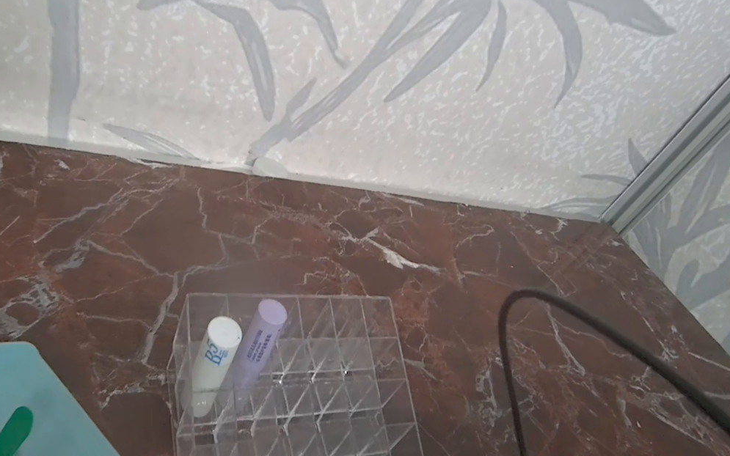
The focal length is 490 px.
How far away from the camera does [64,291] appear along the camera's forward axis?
0.317 metres

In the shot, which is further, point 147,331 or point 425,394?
point 425,394

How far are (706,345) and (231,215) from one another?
1.939 feet

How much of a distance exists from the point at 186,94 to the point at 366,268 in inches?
9.48

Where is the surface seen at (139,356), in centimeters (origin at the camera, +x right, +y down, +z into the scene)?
(-15.3, 8.2, 31.3)

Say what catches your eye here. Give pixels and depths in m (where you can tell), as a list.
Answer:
- lilac lipstick (257, 353): 0.268 m
- clear organizer (296, 407)

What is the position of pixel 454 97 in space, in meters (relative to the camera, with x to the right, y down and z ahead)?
(0.098, -0.145, 0.607)

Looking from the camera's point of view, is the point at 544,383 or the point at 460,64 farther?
the point at 460,64

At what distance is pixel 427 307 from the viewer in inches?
19.31

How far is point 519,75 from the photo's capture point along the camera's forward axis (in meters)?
0.622

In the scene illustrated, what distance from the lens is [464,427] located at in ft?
1.347

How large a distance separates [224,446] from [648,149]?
75.0cm

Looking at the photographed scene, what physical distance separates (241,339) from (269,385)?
6.7cm

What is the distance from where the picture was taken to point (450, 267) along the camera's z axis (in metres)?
0.553

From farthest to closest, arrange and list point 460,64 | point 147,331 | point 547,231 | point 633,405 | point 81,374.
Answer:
point 547,231 > point 460,64 > point 633,405 > point 147,331 > point 81,374

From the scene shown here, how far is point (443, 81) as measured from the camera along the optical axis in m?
0.585

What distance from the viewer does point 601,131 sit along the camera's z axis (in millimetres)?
746

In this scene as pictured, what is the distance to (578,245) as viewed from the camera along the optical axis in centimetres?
72.8
